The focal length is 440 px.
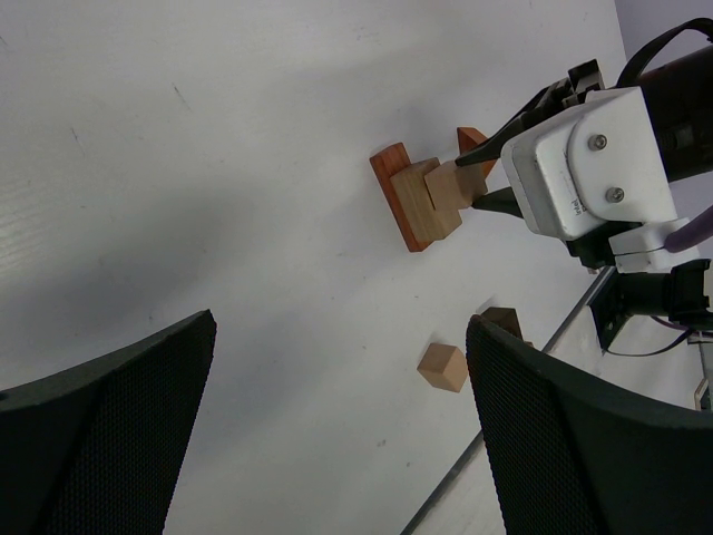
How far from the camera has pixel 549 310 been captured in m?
0.536

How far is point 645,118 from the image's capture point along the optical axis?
148 millimetres

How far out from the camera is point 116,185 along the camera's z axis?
24.1 centimetres

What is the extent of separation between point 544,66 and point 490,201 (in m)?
0.342

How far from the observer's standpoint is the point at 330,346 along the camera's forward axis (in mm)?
331

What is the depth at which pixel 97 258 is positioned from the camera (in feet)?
0.772

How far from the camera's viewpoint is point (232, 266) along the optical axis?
283mm

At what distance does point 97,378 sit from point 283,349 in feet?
0.717

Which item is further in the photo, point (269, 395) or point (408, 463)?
point (408, 463)

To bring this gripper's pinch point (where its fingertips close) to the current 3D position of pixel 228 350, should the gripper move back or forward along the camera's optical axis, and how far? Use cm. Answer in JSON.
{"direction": "forward", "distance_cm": 13.2}

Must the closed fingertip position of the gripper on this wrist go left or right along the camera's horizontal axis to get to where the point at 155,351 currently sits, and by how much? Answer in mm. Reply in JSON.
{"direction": "left", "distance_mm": 44}

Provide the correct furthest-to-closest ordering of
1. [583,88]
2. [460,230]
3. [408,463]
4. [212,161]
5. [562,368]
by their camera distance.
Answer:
[460,230]
[408,463]
[212,161]
[583,88]
[562,368]

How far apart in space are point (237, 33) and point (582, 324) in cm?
53.1

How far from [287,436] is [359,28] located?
0.321 m

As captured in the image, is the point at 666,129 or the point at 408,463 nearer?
the point at 666,129

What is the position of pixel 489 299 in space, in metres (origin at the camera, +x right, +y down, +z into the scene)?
(0.142, 0.030, 0.459)

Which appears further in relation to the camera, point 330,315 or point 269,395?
point 330,315

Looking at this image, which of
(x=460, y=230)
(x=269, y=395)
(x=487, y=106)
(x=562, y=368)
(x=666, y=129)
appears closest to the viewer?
(x=562, y=368)

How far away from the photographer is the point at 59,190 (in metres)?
0.225

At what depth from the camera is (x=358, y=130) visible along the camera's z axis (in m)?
0.350

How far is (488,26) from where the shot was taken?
464 mm

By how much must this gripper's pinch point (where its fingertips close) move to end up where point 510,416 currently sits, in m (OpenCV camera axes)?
(0.043, 0.017, -0.045)

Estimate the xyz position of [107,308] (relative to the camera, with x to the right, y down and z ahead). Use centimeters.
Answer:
(-13.6, 2.1, 23.8)

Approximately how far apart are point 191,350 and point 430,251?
0.982 feet

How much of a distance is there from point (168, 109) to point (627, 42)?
0.777m

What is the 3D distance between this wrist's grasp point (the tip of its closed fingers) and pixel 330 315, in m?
0.183

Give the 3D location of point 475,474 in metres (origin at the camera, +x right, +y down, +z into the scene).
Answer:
(0.120, 0.203, 0.432)
